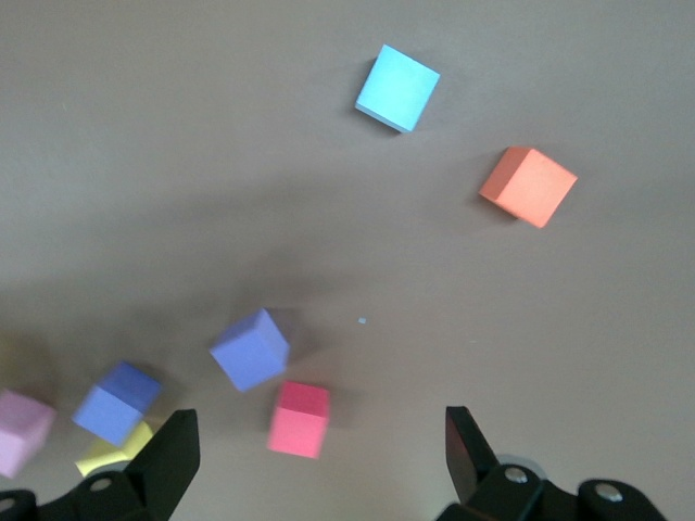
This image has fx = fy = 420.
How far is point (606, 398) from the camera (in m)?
0.569
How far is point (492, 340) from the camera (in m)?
0.541
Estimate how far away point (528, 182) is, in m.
0.427
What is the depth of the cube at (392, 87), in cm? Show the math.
Actual span ≈ 6.0 cm
Endpoints: (369, 76), (425, 104)
Span in pixels = √((425 − 369)² + (104 − 76)²) = 63 px
Depth = focal length × actual span ÷ span in pixels = 420 × 6.0 ÷ 63 = 40.0 cm
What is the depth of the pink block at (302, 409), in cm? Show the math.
Actual span ≈ 8.2 cm
Endpoints: (293, 453), (308, 385)
Span in pixels = √((308 − 293)² + (453 − 385)²) = 70 px
Depth = focal length × actual span ÷ span in pixels = 420 × 8.2 ÷ 70 = 49.2 cm
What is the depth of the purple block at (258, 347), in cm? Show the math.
Actual span ≈ 7.7 cm
Endpoints: (224, 370), (281, 333)
Span in pixels = √((281 − 224)² + (370 − 333)²) = 68 px
Depth = focal length × actual span ÷ span in pixels = 420 × 7.7 ÷ 68 = 47.6 cm
